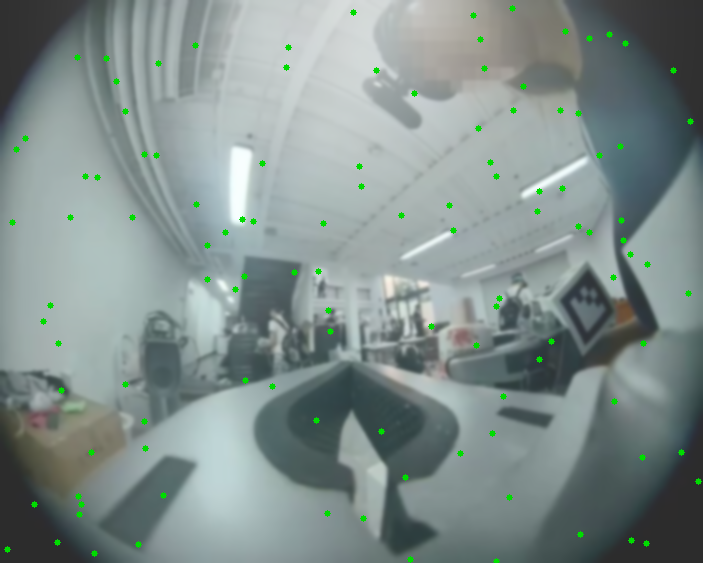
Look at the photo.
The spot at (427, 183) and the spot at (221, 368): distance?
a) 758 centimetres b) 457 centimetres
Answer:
b
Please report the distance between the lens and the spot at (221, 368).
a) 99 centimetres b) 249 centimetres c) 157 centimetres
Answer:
b
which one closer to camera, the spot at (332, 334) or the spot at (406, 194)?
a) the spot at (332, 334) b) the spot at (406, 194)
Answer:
b
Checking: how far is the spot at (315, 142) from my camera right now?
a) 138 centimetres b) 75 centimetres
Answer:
a
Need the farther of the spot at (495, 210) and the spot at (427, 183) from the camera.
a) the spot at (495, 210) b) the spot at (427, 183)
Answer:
a
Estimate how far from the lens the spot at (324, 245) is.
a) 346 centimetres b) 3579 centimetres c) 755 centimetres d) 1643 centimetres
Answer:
a
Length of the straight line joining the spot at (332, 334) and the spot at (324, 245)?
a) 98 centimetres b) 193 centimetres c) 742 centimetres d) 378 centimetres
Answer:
b
